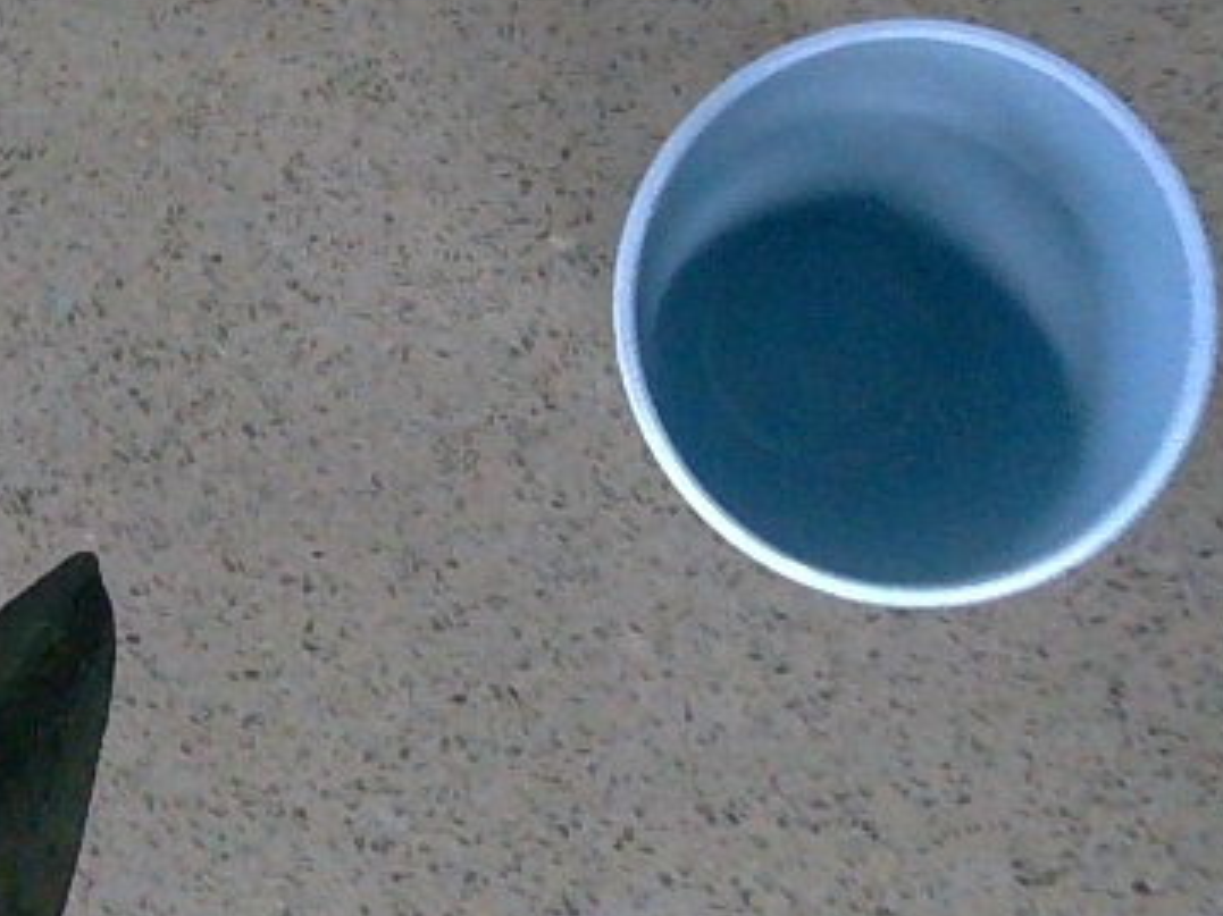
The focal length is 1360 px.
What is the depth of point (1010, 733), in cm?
26.6
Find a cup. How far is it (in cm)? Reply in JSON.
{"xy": [918, 291], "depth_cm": 27.8}
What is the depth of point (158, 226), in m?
0.29
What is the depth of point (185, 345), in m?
0.29
